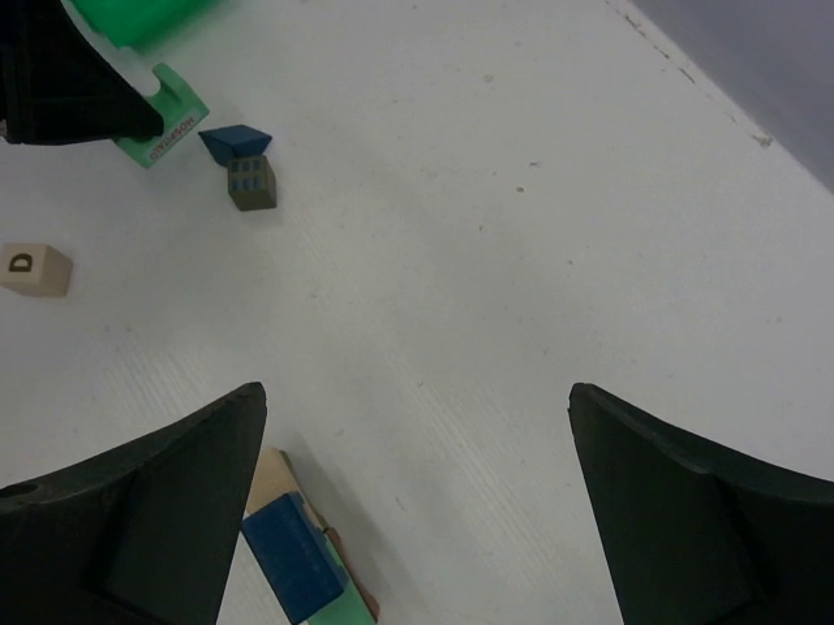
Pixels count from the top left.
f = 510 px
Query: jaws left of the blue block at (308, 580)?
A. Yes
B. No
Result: B
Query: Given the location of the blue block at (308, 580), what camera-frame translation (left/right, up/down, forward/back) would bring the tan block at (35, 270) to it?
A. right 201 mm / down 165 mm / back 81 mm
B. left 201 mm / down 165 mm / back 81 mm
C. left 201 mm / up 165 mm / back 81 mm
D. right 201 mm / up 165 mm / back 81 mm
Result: A
